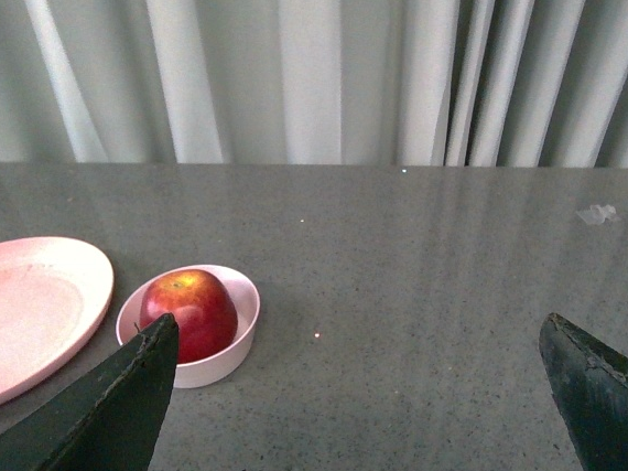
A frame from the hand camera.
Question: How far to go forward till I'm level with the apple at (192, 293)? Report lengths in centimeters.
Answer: 19.9 centimeters.

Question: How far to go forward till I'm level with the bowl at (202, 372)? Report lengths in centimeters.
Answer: 16.1 centimeters.

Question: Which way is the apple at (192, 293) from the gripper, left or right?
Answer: Left.

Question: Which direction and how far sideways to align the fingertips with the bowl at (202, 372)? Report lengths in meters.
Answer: 0.102 meters left.

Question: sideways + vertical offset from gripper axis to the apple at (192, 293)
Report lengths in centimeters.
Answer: 11.3 centimeters left and 15.0 centimeters down.

